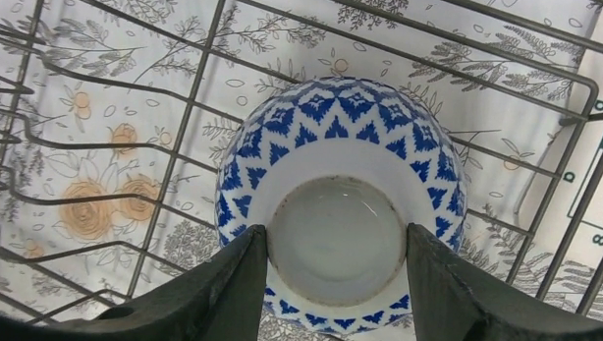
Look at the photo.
From the camera's point of view, is the point at column 142, row 62 more than 110 millimetres away? Write 1 for yes and 0 for no.
Answer:
1
What's the extra depth of the point at column 409, row 11 beyond the point at column 462, row 221?
Answer:
68 millimetres farther.
what is distance of the point at column 332, row 15 to the camera
Answer:
Looks like 239 millimetres.
The point at column 562, row 160 vs the point at column 24, row 67: is the first one farther from the camera? Write 1 for yes and 0 for no.
Answer:
0
Check: the point at column 228, row 302 nearer than 200 millimetres to camera? Write 1 for yes and 0 for no.
Answer:
1
